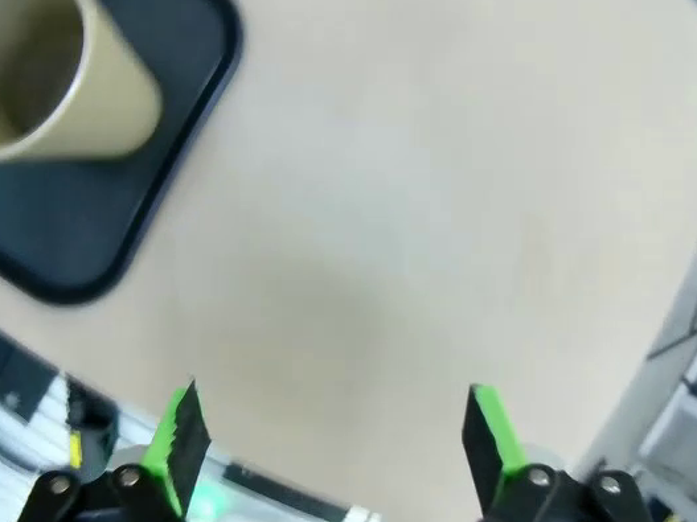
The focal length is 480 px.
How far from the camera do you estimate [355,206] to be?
330mm

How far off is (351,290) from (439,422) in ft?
0.434

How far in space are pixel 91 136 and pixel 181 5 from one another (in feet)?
0.470

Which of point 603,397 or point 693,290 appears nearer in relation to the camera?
point 603,397

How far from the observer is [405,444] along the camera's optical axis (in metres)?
0.363

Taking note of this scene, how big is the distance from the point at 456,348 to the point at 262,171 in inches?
7.64

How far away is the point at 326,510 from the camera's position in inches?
19.74

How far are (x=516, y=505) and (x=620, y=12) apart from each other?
1.393 feet

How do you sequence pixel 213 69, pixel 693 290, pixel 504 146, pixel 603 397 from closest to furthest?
pixel 213 69 → pixel 504 146 → pixel 603 397 → pixel 693 290

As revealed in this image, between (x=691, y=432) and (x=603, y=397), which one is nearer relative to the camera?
(x=603, y=397)

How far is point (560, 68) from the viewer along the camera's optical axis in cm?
33.8

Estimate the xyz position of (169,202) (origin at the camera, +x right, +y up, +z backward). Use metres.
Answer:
(-0.122, 0.040, -0.311)

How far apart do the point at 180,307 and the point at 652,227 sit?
1.307 ft

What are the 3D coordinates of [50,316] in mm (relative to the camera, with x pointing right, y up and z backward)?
(-219, -41, -305)

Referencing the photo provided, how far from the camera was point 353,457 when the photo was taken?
1.176ft

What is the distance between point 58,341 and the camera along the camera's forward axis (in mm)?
309

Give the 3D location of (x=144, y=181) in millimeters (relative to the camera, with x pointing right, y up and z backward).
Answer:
(-137, 54, -302)

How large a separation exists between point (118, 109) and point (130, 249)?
116 millimetres

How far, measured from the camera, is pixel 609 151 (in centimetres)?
35.3

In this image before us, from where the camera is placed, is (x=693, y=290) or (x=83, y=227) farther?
(x=693, y=290)

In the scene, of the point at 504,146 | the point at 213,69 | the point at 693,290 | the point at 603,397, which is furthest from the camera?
the point at 693,290

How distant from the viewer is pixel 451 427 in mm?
367

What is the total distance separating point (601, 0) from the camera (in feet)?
1.099
